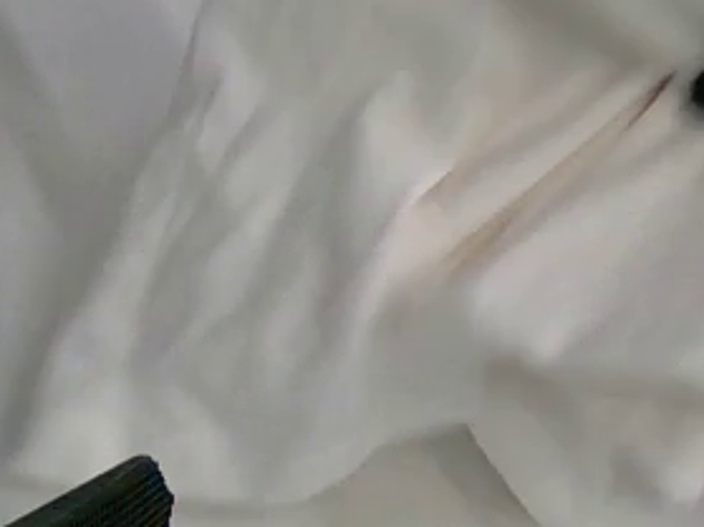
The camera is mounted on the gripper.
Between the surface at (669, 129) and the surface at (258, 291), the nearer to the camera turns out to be the surface at (669, 129).
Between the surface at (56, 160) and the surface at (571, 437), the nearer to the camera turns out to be the surface at (571, 437).
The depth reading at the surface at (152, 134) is 0.473m.
